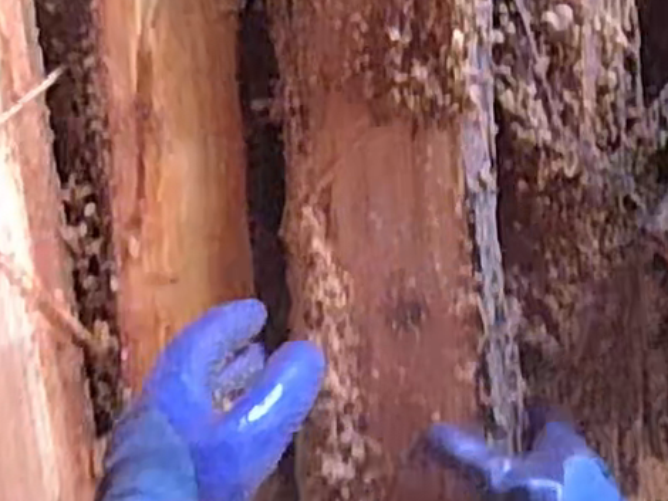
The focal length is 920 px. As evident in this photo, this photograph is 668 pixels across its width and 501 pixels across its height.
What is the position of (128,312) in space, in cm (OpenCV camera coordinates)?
(-11.3, 3.4, 56.8)

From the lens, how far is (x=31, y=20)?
1.824 ft

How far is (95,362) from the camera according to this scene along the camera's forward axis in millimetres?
576

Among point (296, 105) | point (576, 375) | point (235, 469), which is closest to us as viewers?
point (235, 469)

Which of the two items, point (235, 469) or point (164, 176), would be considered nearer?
point (235, 469)

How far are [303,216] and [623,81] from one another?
0.730 ft

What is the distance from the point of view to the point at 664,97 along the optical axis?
0.568 meters

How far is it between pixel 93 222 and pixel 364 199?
156 mm

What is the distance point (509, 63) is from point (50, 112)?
26.9cm

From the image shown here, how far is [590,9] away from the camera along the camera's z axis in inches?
21.64

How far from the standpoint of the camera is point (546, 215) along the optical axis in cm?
57.3

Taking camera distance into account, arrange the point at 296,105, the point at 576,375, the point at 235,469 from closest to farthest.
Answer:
the point at 235,469, the point at 296,105, the point at 576,375

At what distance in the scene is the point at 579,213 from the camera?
0.569 metres

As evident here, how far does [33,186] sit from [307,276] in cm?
15.9

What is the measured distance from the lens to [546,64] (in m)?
0.554

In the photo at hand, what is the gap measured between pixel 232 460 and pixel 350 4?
249 mm

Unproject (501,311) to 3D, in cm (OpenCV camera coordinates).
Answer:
(9.6, 3.5, 52.6)

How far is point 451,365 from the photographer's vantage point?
52.9 centimetres

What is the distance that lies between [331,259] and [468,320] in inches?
3.35

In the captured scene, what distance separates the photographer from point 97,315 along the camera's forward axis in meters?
0.571

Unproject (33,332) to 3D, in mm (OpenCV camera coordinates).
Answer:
(-160, 43, 556)

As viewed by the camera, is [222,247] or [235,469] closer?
[235,469]
